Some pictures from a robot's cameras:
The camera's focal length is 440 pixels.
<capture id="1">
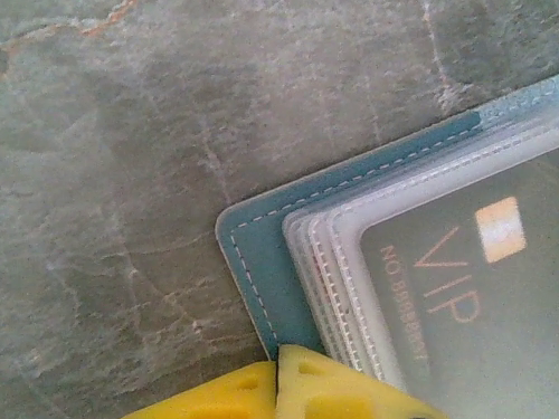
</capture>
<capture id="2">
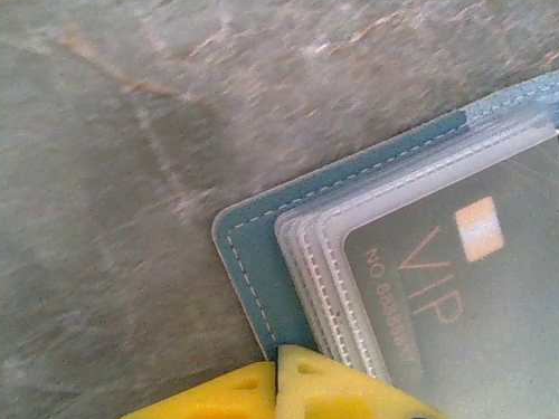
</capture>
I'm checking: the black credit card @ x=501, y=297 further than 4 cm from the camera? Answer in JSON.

{"estimate": true}

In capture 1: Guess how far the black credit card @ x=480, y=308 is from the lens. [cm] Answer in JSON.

{"estimate_cm": 9.3}

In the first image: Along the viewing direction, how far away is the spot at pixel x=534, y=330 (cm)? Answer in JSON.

{"estimate_cm": 9.6}

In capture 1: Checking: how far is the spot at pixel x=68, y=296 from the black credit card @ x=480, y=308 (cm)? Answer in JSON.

{"estimate_cm": 8.3}

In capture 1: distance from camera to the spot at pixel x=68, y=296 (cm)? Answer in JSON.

{"estimate_cm": 8.4}

